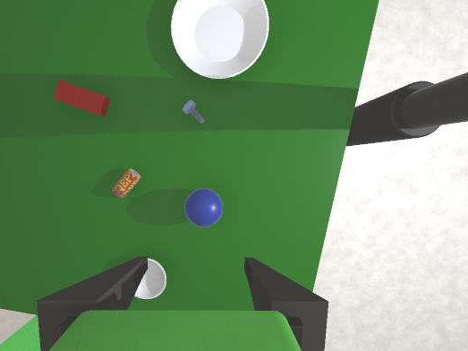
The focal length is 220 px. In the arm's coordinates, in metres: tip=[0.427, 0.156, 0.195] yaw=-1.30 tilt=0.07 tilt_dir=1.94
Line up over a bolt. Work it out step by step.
Bolt: pixel (191, 110)
Going straight down, the gripper lands at: (213, 206)
Gap right in the picture ≈ -0.043 m
Gap up in the picture ≈ 0.158 m
Picture right, in the arm's axes = (cos(yaw), sin(yaw)) = (cos(-1.30), sin(-1.30)) = (0.267, -0.964)
Picture up, in the arm's axes = (-sin(yaw), cos(yaw)) = (0.964, 0.267)
Move = gap right × picture right + gap up × picture up = -0.043 × (0.267, -0.964) + 0.158 × (0.964, 0.267) = (0.141, 0.084) m
Target = tip + move = (0.427, 0.156) + (0.141, 0.084) = (0.568, 0.240) m
Distance to move = √(0.141² + 0.084²) = 0.164 m
Already lined up (within 0.02 m)? 0.164 ≥ 0.02, so no
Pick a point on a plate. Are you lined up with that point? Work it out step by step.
Plate: pixel (220, 25)
Going straight down, the gripper lands at: (213, 206)
Gap right in the picture ≈ 0.002 m
Gap up in the picture ≈ 0.300 m
Picture right, in the arm's axes = (cos(yaw), sin(yaw)) = (cos(-1.30), sin(-1.30)) = (0.267, -0.964)
Picture up, in the arm's axes = (-sin(yaw), cos(yaw)) = (0.964, 0.267)
Move = gap right × picture right + gap up × picture up = 0.002 × (0.267, -0.964) + 0.300 × (0.964, 0.267) = (0.290, 0.078) m
Target = tip + move = (0.427, 0.156) + (0.290, 0.078) = (0.717, 0.234) m
Distance to move = √(0.290² + 0.078²) = 0.300 m
Lined up (within 0.02 m)? 0.300 ≥ 0.02, so no
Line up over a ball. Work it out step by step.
Ball: pixel (203, 208)
Going straight down, the gripper lands at: (213, 206)
Gap right in the picture ≈ -0.016 m
Gap up in the picture ≈ -0.002 m
Picture right, in the arm's axes = (cos(yaw), sin(yaw)) = (cos(-1.30), sin(-1.30)) = (0.267, -0.964)
Picture up, in the arm's axes = (-sin(yaw), cos(yaw)) = (0.964, 0.267)
Move = gap right × picture right + gap up × picture up = -0.016 × (0.267, -0.964) + (-0.002) × (0.964, 0.267) = (-0.006, 0.015) m
Target = tip + move = (0.427, 0.156) + (-0.006, 0.015) = (0.421, 0.171) m
Distance to move = √((-0.006)² + 0.015²) = 0.016 m
Already lined up (within 0.02 m)? 0.016 < 0.02, so yes
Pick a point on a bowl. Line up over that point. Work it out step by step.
Bowl: pixel (152, 281)
Going straight down, the gripper lands at: (213, 206)
Gap right in the picture ≈ -0.122 m
Gap up in the picture ≈ -0.167 m
Picture right, in the arm's axes = (cos(yaw), sin(yaw)) = (cos(-1.30), sin(-1.30)) = (0.267, -0.964)
Picture up, in the arm's axes = (-sin(yaw), cos(yaw)) = (0.964, 0.267)
Move = gap right × picture right + gap up × picture up = -0.122 × (0.267, -0.964) + (-0.167) × (0.964, 0.267) = (-0.194, 0.073) m
Target = tip + move = (0.427, 0.156) + (-0.194, 0.073) = (0.233, 0.229) m
Distance to move = √((-0.194)² + 0.073²) = 0.207 m
Already lined up (within 0.02 m)? 0.207 ≥ 0.02, so no
